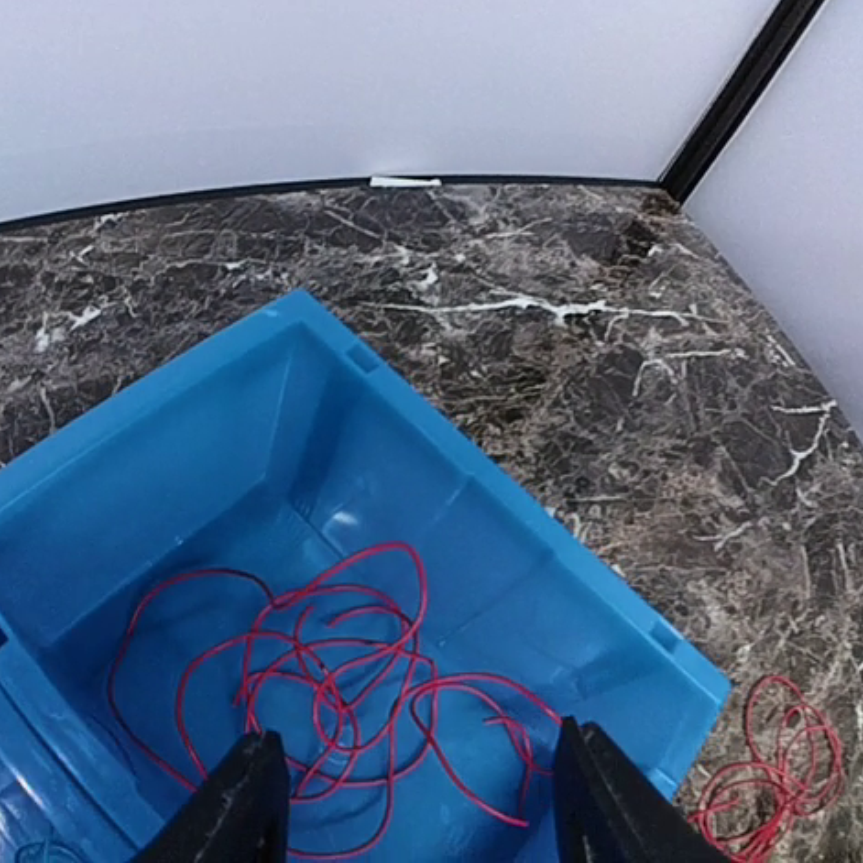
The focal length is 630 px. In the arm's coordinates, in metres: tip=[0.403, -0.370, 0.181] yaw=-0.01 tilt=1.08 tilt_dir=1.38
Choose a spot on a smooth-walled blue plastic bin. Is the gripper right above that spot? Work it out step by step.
Smooth-walled blue plastic bin: at (273, 451)
Going straight down, the gripper lands at: (292, 793)
Offset right in the image: about -0.022 m
Offset up in the image: about 0.138 m
Image right, in the arm's axes = (cos(yaw), sin(yaw)) = (cos(-0.01), sin(-0.01)) = (1.000, -0.010)
Image up, in the arm's axes = (-sin(yaw), cos(yaw)) = (0.010, 1.000)
Move = offset right * image right + offset up * image up = -0.022 * (1.000, -0.010) + 0.138 * (0.010, 1.000) = (-0.021, 0.138) m
Goal = tip + move = (0.403, -0.370) + (-0.021, 0.138) = (0.382, -0.232) m
Distance to move = sqrt((-0.021)^2 + 0.138^2) = 0.140 m
Lined up (within 0.02 m)? 0.140 >= 0.02, so no
